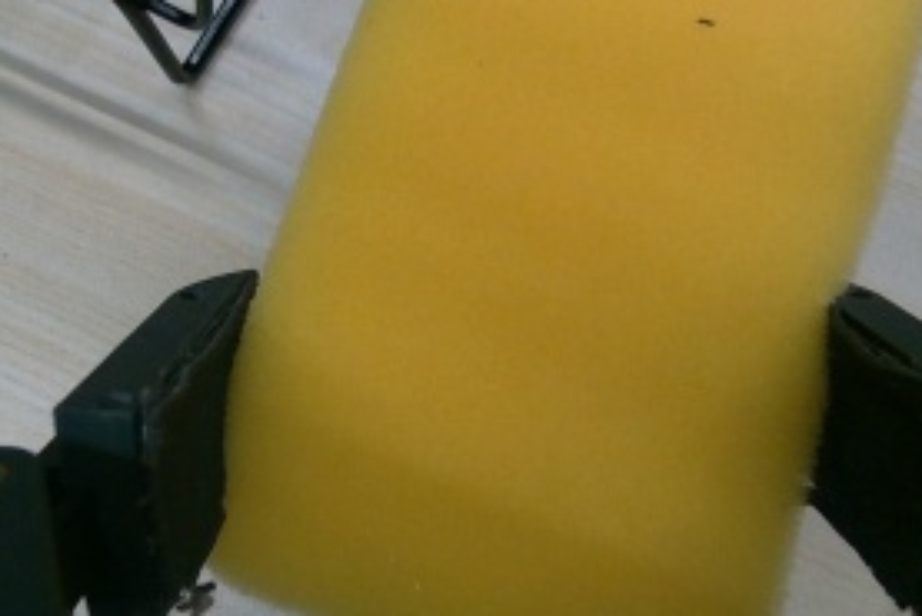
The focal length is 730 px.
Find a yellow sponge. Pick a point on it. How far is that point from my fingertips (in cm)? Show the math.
Where the fingertips would meet: at (508, 311), depth ~ 11.2 cm
Yellow sponge: at (527, 384), depth ~ 8.4 cm
Forward = object depth - fingertip depth = 8.4 - 11.2 = -2.8 cm
Right of the fingertips ~ 0.0 cm
Down from the fingertips ~ 0.7 cm
Straight-line distance = sqrt(forward**2 + right**2 + down**2) = sqrt((-2.8)**2 + 0.0**2 + 0.7**2) = 2.9 cm
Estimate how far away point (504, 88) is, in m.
0.088
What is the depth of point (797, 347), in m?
0.085
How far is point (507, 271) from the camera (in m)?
0.085
